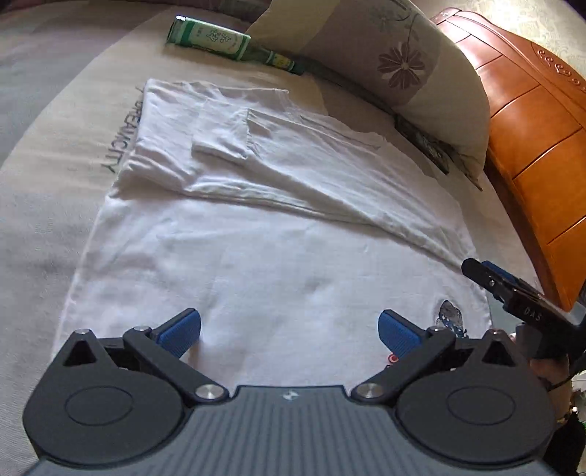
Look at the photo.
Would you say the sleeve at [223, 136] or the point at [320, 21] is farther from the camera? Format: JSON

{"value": "point at [320, 21]"}

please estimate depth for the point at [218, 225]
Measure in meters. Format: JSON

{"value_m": 0.196}

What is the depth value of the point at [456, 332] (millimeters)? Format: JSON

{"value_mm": 258}

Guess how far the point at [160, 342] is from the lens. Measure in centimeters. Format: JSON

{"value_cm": 9.7}

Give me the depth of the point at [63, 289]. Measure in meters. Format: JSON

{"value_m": 0.120}

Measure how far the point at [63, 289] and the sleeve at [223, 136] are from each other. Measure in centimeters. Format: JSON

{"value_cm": 19.2}

